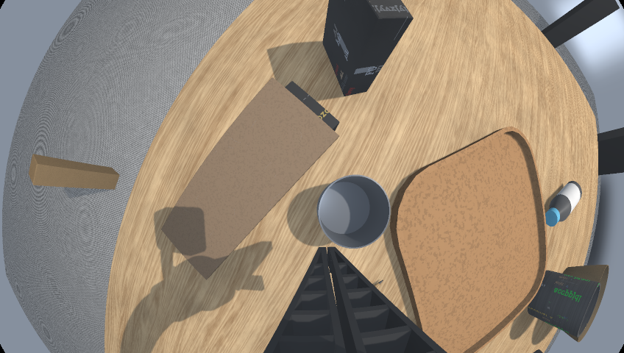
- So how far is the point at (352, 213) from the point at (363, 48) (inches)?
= 5.9
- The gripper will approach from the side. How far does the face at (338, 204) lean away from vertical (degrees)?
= 90
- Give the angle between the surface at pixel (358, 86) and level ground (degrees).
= 90
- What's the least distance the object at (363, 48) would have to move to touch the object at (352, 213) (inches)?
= 3.5
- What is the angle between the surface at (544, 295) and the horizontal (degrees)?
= 89
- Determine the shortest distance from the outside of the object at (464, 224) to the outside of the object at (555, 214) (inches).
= 0.3
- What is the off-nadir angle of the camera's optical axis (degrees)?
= 5
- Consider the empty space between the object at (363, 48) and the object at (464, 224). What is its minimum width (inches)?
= 4.1
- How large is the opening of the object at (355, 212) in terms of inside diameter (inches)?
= 2.2
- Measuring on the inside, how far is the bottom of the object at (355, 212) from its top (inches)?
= 1.8
